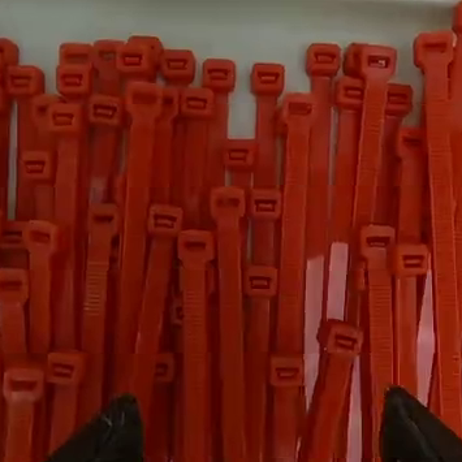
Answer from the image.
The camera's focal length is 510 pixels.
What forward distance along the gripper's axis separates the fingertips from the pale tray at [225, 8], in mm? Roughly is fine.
around 87 mm
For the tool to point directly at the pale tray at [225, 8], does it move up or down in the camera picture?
up
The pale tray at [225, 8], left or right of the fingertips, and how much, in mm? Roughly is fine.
left: 11 mm
